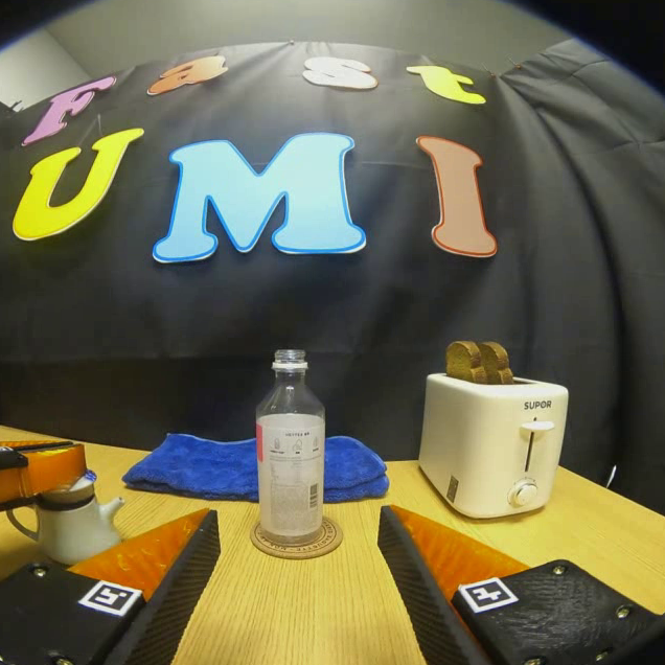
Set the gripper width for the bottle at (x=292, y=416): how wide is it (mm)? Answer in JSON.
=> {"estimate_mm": 55}
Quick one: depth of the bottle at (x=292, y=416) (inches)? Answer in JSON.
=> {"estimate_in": 10.2}
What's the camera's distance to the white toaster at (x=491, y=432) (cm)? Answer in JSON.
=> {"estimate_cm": 27.4}
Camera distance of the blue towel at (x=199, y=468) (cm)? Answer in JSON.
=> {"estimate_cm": 41.3}
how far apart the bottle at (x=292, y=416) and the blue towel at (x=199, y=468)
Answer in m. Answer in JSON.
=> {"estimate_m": 0.226}
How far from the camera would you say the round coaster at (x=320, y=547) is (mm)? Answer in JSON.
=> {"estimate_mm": 272}
